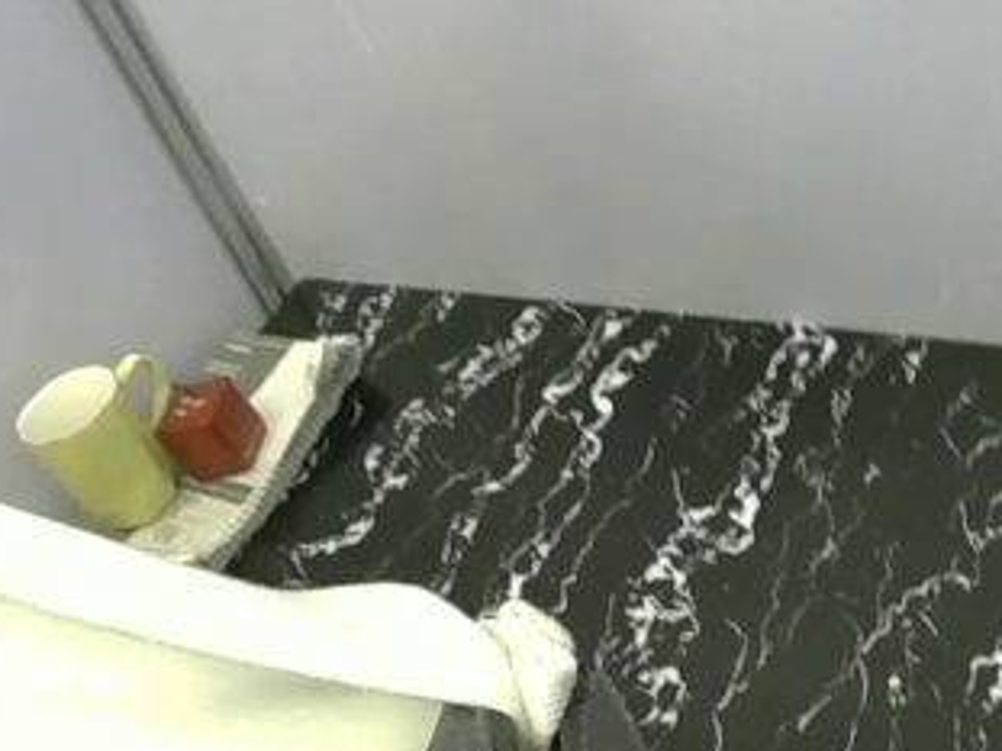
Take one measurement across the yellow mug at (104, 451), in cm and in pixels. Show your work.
True span ≈ 12.4 cm
Endpoints: (84, 370), (123, 526)
Span in the image = √((123 − 84)² + (526 − 370)²) = 161 px
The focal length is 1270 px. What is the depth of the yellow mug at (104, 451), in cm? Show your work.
Depth = focal length × true span / span in the image = 1270 × 12.4 / 161 = 97.8 cm
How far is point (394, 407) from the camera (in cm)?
101.9
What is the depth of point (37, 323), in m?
1.000
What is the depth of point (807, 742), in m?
0.709
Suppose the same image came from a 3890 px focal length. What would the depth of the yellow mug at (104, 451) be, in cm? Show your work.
Depth = focal length × true span / span in the image = 3890 × 12.4 / 161 = 299.6 cm
